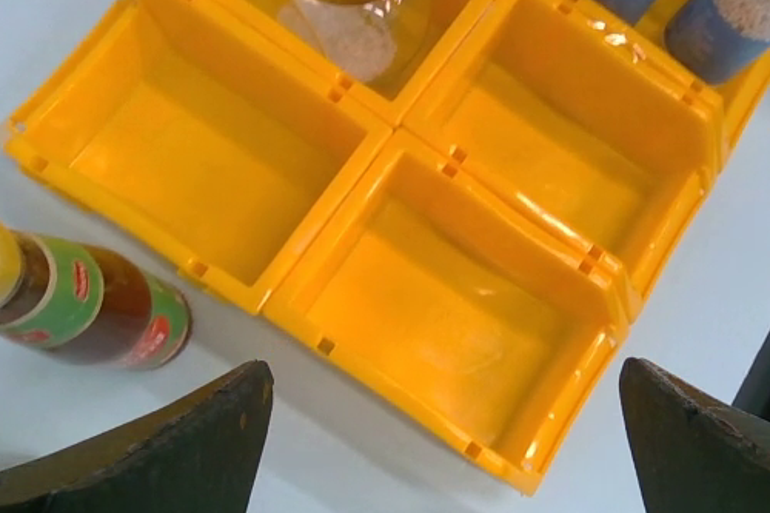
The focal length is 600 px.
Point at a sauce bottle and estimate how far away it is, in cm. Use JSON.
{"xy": [57, 296], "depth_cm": 20.4}
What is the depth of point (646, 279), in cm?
36.9
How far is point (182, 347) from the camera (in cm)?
35.0
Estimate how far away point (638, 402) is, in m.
0.136
